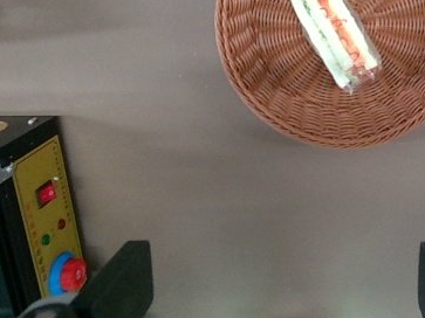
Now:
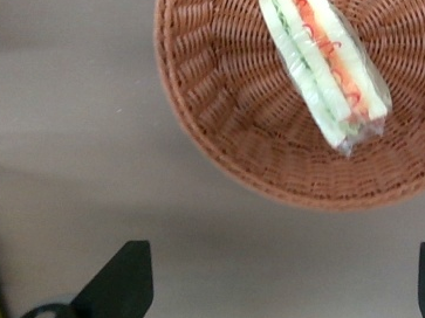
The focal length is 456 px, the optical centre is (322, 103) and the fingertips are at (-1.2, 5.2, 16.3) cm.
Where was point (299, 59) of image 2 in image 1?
[317, 31]
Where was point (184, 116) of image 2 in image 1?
[233, 75]
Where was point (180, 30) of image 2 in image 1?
[232, 13]
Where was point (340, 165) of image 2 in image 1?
[344, 117]
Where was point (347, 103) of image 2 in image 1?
[350, 58]
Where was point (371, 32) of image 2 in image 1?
[368, 16]
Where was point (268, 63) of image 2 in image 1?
[293, 39]
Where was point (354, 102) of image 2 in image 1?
[355, 58]
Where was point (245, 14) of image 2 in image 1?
[277, 3]
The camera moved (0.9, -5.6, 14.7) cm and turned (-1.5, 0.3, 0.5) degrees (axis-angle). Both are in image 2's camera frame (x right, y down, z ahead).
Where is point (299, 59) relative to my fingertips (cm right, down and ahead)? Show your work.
Match in image 1: (317, 31)
Lens distortion: small
Without the rotation = (317, 31) rotated by (1.5, -0.3, -0.5) degrees = (314, 19)
Parallax in y = 19 - 59 = -40 px
Pixels from centre = 19 - 103 = -84 px
Depth = (focal length * move down - pixels from centre * move ahead) / parallax = (456 * (-5.6) - (-84) * 14.7) / (-40) = (-2553.6 - (-1234.8)) / (-40) = -1318.8 / (-40) = 33.0 cm
Right of the camera = (x - centre x) * depth / focal length = (299 - 322) * 33.0 / 456 = -1.7 cm
Down from the camera = (y - centre y) * depth / focal length = (59 - 103) * 33.0 / 456 = -3.2 cm
From the fingertips = (right, down, depth) - fingertips = (-1.7, -3.2, 33.0) - (-1.2, 5.2, 16.3) = (-0.5, -8.4, 16.7) cm
Between the fingers? no
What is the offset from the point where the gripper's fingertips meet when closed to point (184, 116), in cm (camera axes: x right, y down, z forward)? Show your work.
Match in image 1: (233, 75)
Lens distortion: small
Without the rotation = (233, 75) rotated by (1.5, -0.3, -0.5) degrees = (230, 64)
Parallax in y = 64 - 116 = -52 px
Pixels from centre = 64 - 103 = -39 px
Depth = (focal length * move down - pixels from centre * move ahead) / parallax = (456 * (-5.6) - (-39) * 14.7) / (-52) = (-2553.6 - (-573.3)) / (-52) = -1980.3 / (-52) = 38.1 cm
Right of the camera = (x - centre x) * depth / focal length = (184 - 322) * 38.1 / 456 = -11.5 cm
Down from the camera = (y - centre y) * depth / focal length = (116 - 103) * 38.1 / 456 = 1.1 cm
From the fingertips = (right, down, depth) - fingertips = (-11.5, 1.1, 38.1) - (-1.2, 5.2, 16.3) = (-10.3, -4.1, 21.8) cm
Between the fingers? no
